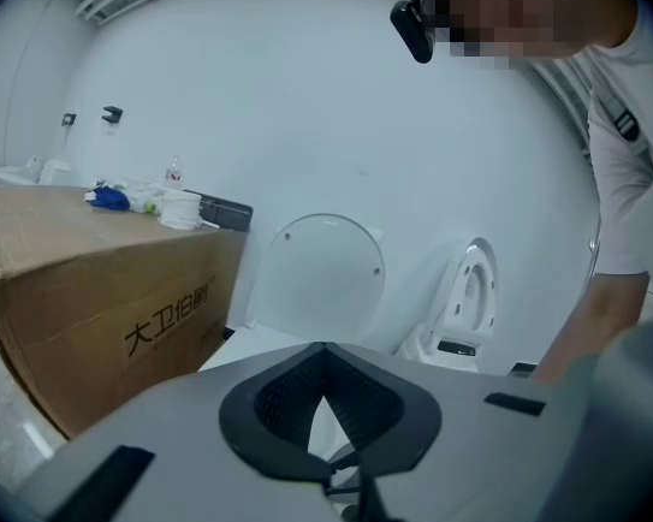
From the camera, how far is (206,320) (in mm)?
613

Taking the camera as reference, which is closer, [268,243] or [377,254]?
[377,254]

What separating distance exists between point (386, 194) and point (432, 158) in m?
0.303

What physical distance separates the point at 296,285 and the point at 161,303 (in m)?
0.364

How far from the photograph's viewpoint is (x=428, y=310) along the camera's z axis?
87.6cm

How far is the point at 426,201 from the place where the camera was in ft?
2.500

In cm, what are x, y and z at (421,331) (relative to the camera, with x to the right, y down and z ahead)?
(41.2, 30.8, 71.8)

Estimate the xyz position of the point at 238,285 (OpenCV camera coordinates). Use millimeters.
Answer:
(-427, 123, 829)

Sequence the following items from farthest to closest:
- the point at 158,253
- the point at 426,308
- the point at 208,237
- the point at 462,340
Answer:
the point at 426,308 > the point at 462,340 > the point at 208,237 > the point at 158,253

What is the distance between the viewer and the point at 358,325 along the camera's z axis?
21.85 inches

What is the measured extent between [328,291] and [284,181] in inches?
20.52

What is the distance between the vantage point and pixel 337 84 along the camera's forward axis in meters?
0.633

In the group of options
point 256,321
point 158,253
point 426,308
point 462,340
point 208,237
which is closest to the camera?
point 158,253

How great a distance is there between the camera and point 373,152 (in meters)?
0.712

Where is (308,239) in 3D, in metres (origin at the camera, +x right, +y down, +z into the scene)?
(-0.051, -0.059, 0.506)

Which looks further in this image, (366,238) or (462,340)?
(462,340)

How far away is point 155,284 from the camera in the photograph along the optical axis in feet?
1.037

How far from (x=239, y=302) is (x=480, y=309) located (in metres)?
1.222

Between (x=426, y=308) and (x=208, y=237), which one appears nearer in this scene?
(x=208, y=237)

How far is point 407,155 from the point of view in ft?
2.345

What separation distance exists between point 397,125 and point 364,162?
0.827 feet

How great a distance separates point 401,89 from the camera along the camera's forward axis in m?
0.636

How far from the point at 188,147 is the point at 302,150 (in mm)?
605
